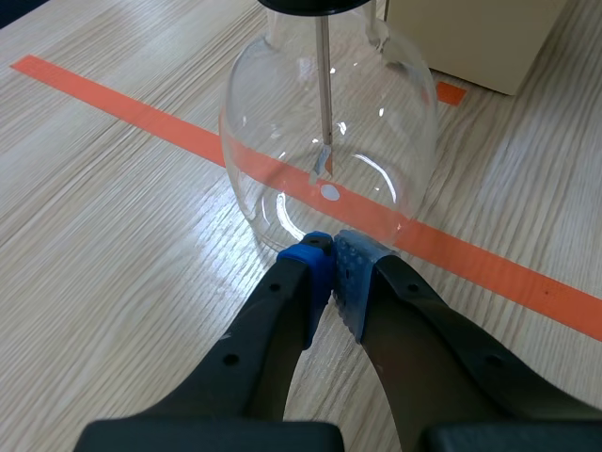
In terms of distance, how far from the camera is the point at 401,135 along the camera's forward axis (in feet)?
0.49

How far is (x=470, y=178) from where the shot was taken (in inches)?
8.24

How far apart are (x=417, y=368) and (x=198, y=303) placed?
0.12 meters

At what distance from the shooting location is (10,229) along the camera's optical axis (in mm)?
214

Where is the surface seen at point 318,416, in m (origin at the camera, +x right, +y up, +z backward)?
(0.006, -0.076, -0.152)

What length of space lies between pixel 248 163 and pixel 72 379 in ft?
0.42

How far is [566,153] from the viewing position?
21.3cm

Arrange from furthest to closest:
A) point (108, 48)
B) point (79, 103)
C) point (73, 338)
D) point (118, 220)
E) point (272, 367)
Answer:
point (108, 48)
point (79, 103)
point (118, 220)
point (73, 338)
point (272, 367)

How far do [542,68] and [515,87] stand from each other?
0.136ft

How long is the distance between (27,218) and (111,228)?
0.182ft

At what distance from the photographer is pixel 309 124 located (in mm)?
128

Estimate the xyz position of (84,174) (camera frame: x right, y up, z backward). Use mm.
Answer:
(-139, 37, -232)

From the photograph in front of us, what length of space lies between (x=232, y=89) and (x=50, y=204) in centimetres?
15.6

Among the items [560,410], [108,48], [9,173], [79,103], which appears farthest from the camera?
[108,48]

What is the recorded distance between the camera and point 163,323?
17.7cm

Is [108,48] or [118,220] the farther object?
[108,48]

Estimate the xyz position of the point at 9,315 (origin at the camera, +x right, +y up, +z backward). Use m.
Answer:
(-0.149, -0.042, -0.185)

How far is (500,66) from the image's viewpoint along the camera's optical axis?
229mm

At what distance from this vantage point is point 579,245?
18.3 cm

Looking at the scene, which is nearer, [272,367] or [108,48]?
[272,367]

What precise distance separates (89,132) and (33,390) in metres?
0.17

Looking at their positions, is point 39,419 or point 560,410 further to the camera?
point 39,419

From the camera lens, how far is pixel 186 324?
0.18 metres
